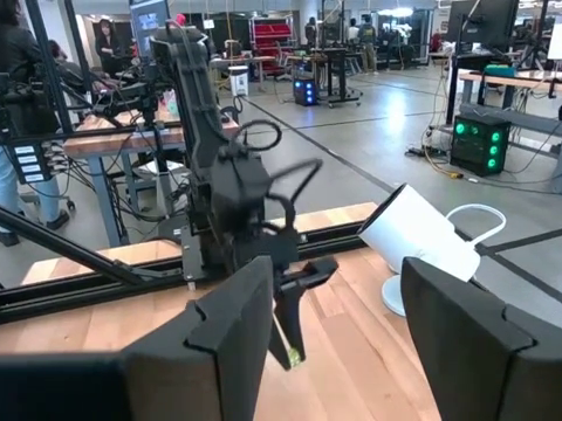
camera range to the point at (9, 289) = 0.6 meters
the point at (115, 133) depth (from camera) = 1.8 meters
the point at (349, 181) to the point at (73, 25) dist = 2.3 meters
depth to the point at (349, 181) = 3.4 meters
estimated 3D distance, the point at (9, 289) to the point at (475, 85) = 4.1 meters
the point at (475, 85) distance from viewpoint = 3.7 meters
